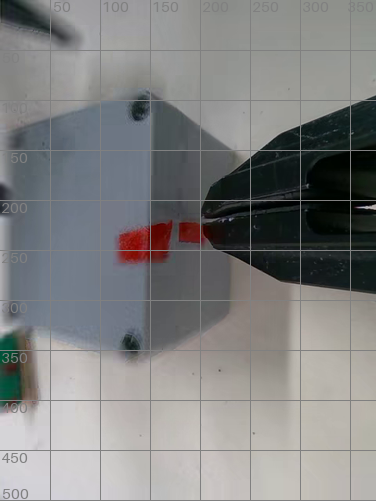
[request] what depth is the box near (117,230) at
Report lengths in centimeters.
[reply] 8.4 centimeters
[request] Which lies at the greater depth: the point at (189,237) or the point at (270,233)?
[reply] the point at (189,237)
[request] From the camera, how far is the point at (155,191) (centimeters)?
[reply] 8.0 centimeters
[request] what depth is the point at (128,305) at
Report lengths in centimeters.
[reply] 8.1 centimeters
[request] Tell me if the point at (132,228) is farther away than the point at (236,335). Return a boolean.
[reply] false
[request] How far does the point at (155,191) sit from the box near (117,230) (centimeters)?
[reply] 1.5 centimeters
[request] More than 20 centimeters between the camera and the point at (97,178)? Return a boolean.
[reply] false
